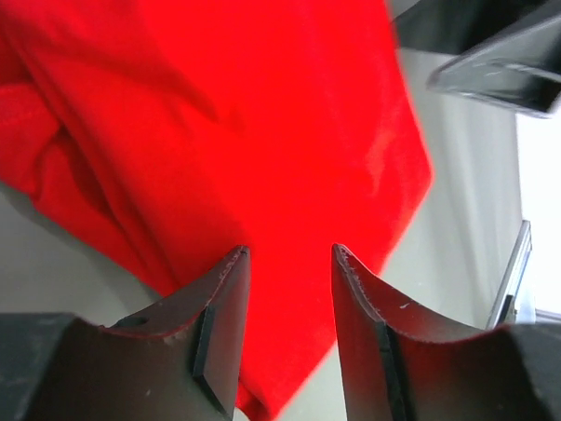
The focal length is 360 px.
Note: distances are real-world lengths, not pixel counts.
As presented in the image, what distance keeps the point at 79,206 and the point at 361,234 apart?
144 mm

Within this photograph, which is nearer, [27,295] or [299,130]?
[27,295]

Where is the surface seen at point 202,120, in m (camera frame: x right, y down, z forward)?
(-0.029, -0.034, 0.137)

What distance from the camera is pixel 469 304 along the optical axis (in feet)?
1.663

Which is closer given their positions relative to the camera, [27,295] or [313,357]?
[27,295]

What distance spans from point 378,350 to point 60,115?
0.389 ft

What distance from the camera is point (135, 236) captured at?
0.137 metres

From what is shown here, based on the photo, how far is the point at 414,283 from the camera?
35.7 cm

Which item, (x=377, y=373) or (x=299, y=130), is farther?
(x=299, y=130)

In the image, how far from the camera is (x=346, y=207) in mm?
198

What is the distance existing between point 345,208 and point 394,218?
1.94 inches

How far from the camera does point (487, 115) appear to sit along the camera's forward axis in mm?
512

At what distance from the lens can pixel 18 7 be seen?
0.347 feet

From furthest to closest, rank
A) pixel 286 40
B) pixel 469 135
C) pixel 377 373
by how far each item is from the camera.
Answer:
1. pixel 469 135
2. pixel 286 40
3. pixel 377 373

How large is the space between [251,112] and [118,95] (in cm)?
5.2

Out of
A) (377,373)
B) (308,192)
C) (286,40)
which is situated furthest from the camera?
(308,192)

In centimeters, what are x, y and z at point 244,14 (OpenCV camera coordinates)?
(-1.4, -7.8, 14.3)

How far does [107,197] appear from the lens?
131 mm

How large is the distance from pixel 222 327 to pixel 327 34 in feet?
0.495

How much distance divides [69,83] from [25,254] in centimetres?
5.7

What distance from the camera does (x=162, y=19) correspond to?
0.120 metres

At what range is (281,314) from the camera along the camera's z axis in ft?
0.570

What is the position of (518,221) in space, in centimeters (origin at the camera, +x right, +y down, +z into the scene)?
(48.9, 2.2, 73.1)
